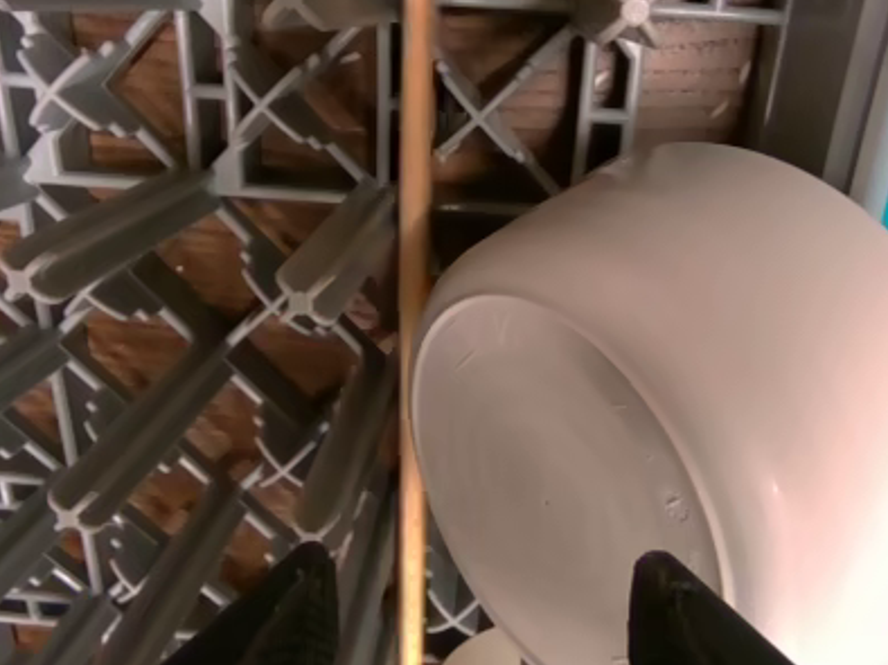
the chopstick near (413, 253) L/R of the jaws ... left
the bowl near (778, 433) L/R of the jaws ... right
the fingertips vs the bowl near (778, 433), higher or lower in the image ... lower
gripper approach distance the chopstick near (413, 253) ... 11 centimetres
